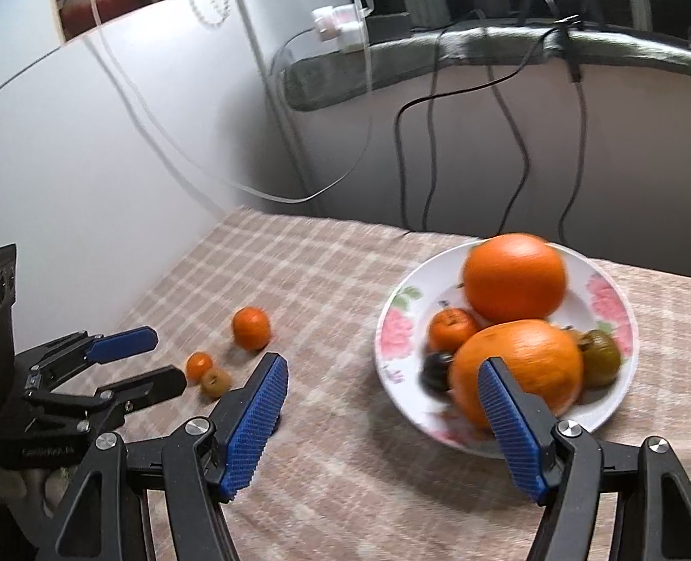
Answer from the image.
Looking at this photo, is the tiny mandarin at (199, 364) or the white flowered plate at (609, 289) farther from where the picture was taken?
That would be the tiny mandarin.
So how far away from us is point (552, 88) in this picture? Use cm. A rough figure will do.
Approximately 27 centimeters.
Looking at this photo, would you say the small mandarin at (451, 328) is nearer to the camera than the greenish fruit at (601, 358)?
Nope.
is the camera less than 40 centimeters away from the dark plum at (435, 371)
Yep.
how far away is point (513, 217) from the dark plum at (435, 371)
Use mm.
approx 323 millimeters
